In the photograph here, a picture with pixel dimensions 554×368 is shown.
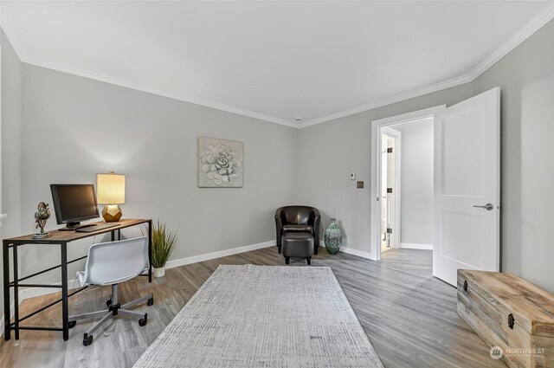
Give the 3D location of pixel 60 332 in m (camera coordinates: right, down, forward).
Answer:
(-1.74, 1.19, 1.86)

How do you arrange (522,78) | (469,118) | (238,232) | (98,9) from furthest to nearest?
(238,232)
(469,118)
(522,78)
(98,9)

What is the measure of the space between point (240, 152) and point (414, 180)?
336 cm

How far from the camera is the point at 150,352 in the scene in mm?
1588

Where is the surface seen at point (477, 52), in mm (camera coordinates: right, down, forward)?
(1961, -1288, 2271)

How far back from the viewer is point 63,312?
5.70ft

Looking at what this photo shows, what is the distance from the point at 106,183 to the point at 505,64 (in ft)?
13.8

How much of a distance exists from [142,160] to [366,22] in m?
2.93

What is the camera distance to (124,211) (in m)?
2.91

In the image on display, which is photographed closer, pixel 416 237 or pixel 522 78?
pixel 522 78

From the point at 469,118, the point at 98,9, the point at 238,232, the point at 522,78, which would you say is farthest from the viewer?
the point at 238,232

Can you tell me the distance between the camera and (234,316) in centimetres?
203

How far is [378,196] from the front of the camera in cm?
363

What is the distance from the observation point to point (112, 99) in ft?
9.35

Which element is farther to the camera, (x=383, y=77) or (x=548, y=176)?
(x=383, y=77)

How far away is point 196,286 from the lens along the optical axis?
270 cm

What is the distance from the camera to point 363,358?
1540mm

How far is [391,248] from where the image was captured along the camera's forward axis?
4469mm

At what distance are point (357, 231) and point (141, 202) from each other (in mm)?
3282

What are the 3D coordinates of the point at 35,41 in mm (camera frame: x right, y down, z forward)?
(-2207, -1303, 2117)

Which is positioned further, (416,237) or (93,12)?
(416,237)

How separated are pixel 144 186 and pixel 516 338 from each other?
12.3 feet

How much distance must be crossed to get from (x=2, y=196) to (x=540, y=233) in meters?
4.39
